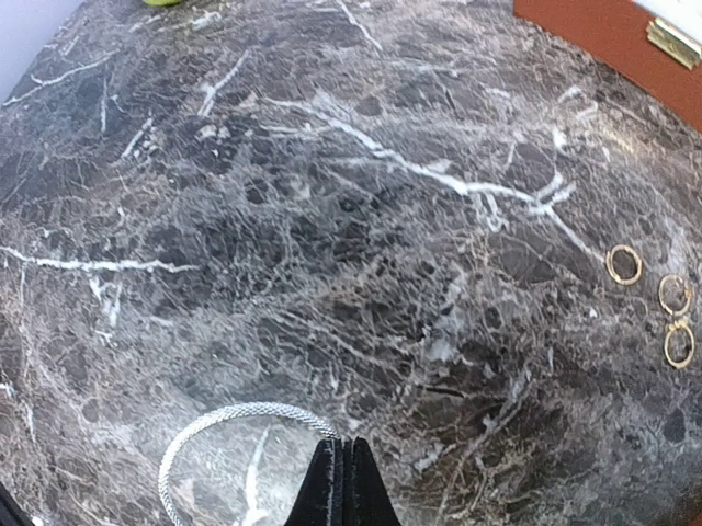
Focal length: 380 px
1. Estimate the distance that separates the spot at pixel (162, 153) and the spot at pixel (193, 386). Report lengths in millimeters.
I get 162 mm.
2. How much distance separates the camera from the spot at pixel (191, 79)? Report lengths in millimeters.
The spot at pixel (191, 79) sits about 262 mm away.
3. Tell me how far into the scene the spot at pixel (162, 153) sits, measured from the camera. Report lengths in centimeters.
About 24.0 cm.
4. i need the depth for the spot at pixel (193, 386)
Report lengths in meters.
Close to 0.182 m.
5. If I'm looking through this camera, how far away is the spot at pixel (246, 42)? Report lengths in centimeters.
It's about 26.3 cm away.
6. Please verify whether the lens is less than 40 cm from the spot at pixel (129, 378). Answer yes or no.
yes
